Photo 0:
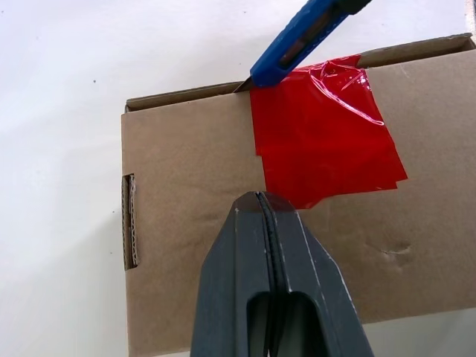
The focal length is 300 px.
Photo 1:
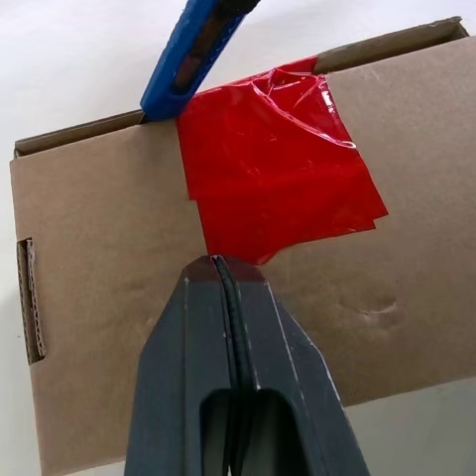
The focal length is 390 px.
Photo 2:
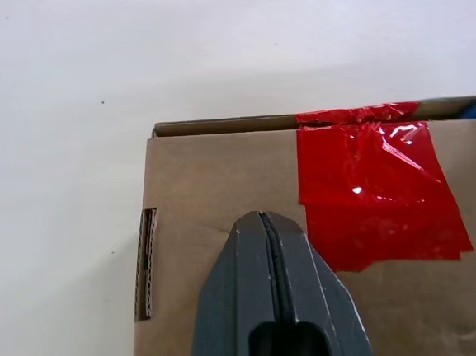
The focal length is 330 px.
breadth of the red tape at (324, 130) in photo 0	5 cm
